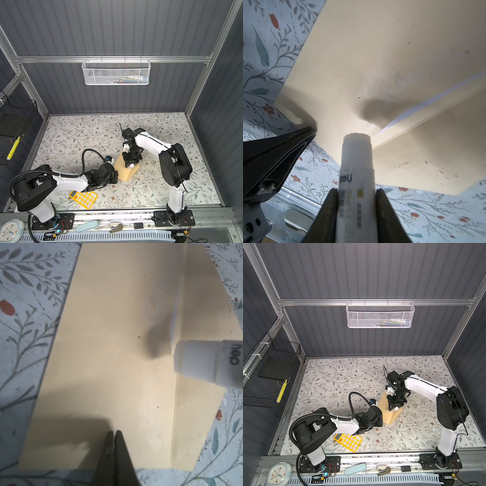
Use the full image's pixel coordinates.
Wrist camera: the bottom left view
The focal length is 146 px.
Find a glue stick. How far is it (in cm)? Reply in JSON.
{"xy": [197, 361], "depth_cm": 8.5}
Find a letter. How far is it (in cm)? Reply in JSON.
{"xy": [175, 312], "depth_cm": 14.2}
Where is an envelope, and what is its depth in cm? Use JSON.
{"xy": [108, 339], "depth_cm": 10.6}
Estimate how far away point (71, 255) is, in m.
0.104
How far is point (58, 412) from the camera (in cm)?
8.7
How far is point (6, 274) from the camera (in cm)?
8.5
